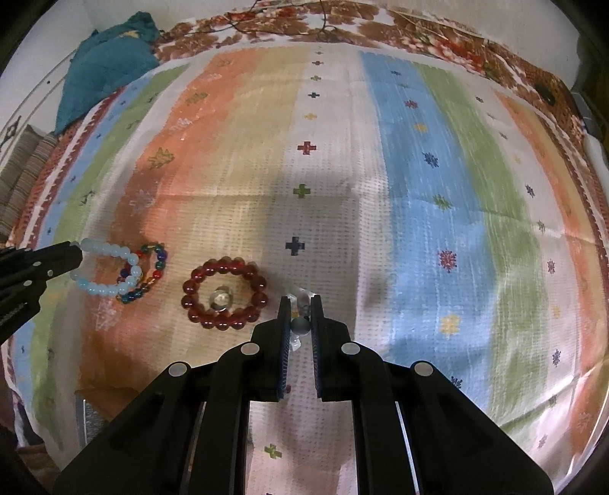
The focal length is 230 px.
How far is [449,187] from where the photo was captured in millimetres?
210

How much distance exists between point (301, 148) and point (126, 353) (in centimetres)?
27.6

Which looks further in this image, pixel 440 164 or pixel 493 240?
pixel 440 164

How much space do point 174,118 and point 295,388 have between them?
382 millimetres

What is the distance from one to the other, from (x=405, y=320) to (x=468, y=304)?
0.218ft

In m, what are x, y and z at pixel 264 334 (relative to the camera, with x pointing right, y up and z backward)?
(-0.016, -0.034, -0.089)

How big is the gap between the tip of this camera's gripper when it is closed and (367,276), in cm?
7.2

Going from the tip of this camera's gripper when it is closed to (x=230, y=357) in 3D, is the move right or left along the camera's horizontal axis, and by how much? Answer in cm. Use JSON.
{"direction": "left", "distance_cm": 2.6}

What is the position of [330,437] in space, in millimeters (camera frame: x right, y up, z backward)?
(20, -138, -129)

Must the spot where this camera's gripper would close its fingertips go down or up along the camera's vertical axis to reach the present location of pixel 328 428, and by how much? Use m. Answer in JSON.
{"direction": "down", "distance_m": 0.094}

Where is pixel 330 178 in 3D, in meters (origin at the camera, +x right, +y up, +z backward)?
(0.026, 0.068, -0.217)

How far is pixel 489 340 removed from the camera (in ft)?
0.497

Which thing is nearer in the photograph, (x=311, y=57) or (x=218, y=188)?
(x=218, y=188)

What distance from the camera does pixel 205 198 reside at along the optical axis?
220 mm

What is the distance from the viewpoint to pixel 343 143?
0.772 ft

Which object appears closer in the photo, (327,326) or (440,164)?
(327,326)

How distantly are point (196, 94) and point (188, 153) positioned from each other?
155 millimetres

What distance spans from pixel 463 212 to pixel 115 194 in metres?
0.419

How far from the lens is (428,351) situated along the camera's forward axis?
6.09 inches

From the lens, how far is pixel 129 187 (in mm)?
234

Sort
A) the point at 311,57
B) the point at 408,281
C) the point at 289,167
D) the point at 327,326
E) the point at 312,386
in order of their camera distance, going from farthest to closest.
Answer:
the point at 311,57, the point at 289,167, the point at 408,281, the point at 312,386, the point at 327,326

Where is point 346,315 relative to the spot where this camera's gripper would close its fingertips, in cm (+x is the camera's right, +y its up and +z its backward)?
(3.1, -1.4, -4.1)

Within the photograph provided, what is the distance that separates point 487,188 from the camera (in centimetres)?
21.0

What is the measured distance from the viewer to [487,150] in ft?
0.771

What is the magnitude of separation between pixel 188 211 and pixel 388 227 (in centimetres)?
19.3

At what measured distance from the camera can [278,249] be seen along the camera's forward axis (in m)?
0.194

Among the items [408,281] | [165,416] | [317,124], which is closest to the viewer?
[165,416]
